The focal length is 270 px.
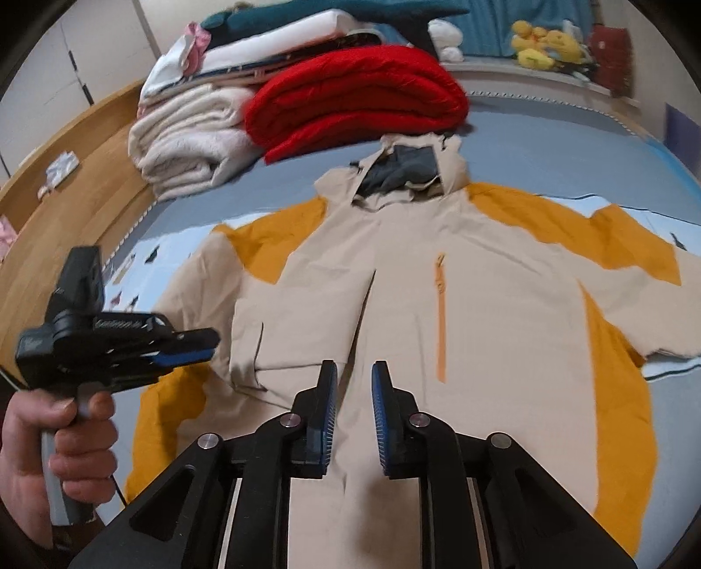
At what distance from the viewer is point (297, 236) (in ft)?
1.32

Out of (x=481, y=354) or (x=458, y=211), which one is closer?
(x=481, y=354)

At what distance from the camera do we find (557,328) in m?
0.21

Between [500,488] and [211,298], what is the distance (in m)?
0.34

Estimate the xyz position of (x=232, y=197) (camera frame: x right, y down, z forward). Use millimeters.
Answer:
(-304, -254, 613)

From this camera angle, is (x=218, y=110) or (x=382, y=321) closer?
(x=382, y=321)

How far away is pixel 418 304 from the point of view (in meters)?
0.27

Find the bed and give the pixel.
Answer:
(570,153)

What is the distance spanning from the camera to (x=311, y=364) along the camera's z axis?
0.865 ft

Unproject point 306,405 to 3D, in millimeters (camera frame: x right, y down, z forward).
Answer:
(-15, 38, 87)

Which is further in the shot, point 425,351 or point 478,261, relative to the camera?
point 478,261

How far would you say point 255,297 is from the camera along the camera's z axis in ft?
1.11

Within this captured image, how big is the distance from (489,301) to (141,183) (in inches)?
49.13

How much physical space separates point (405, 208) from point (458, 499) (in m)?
0.38

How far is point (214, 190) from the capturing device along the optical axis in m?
0.70

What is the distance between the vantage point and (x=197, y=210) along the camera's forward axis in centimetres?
64.9

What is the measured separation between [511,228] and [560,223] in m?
0.09

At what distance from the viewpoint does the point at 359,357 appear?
25.4 centimetres
